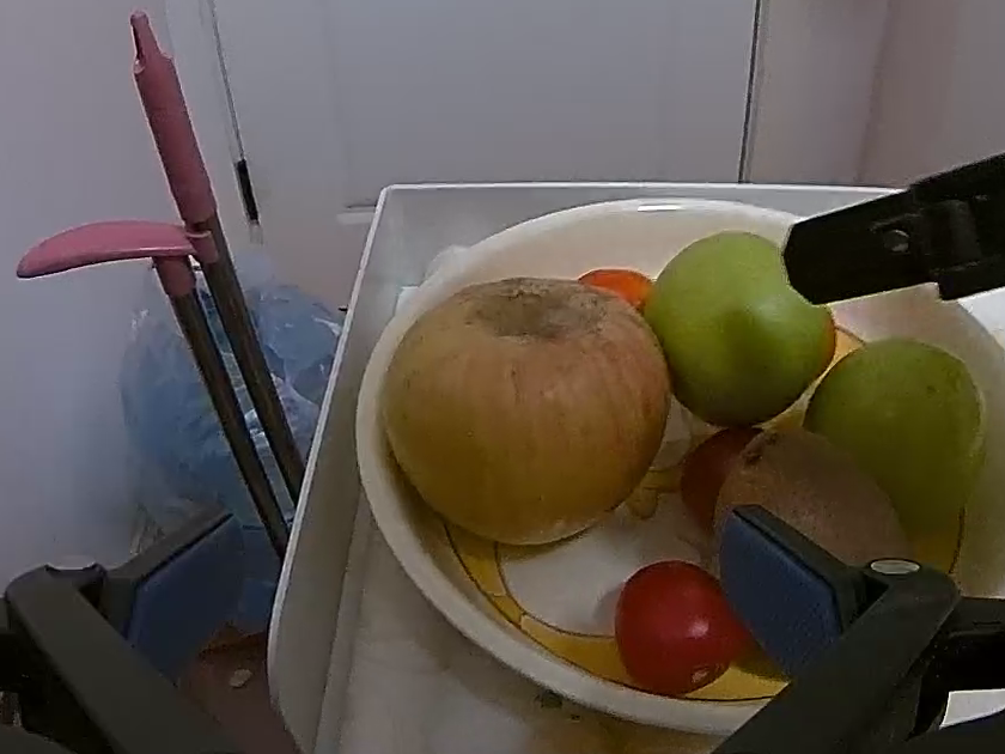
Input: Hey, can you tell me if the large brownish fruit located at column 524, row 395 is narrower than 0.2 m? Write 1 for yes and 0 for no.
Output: 1
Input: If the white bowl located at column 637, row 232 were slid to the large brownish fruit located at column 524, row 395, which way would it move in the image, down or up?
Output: Down
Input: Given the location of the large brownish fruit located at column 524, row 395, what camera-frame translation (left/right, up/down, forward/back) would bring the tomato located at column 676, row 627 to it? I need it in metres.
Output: Left by 0.035 m / up by 0.053 m / forward by 0.012 m
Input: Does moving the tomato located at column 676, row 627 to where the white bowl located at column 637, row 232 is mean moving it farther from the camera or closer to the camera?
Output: Farther
